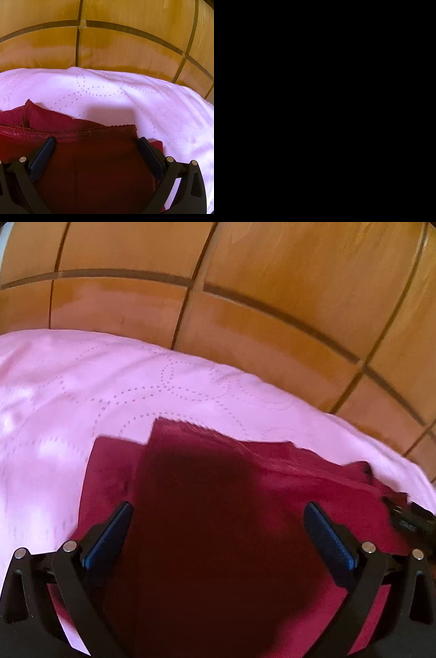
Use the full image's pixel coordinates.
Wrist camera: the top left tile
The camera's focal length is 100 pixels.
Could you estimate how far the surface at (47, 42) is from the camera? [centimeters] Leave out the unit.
23.8
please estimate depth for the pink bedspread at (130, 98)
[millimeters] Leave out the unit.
201
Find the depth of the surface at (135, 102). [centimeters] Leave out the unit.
20.0
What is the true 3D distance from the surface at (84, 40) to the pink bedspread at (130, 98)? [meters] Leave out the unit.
0.230
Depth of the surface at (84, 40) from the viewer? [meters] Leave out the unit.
0.260
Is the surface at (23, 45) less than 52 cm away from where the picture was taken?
yes
